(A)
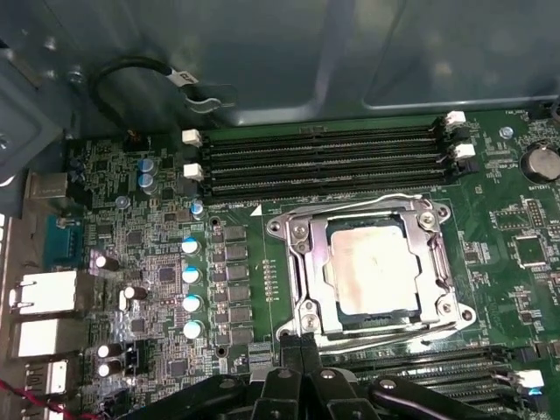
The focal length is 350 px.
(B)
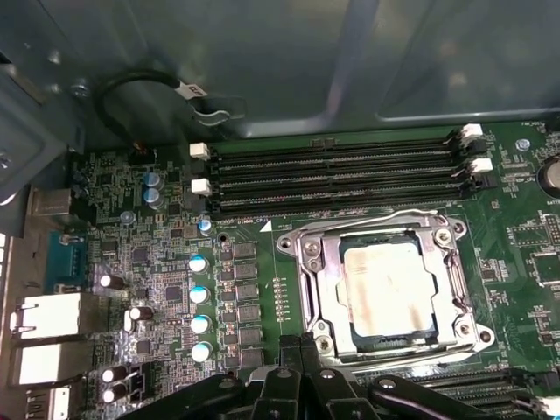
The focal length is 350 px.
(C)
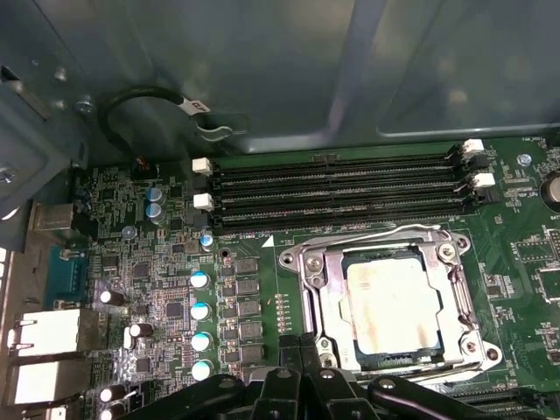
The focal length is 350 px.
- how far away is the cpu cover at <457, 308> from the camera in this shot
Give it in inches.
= 6.7
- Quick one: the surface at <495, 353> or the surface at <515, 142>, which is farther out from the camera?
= surface at <515, 142>
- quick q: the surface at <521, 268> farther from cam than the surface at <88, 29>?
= Yes
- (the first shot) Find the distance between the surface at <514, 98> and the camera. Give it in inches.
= 8.2
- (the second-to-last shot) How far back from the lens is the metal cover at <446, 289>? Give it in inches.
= 6.8
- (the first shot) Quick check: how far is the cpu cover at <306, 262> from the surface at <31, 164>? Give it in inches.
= 5.6
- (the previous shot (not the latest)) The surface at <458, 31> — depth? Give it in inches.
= 5.4
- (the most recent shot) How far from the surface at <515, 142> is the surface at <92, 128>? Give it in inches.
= 9.2
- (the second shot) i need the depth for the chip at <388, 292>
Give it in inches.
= 6.6
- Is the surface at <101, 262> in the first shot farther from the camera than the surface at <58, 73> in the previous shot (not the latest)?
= Yes
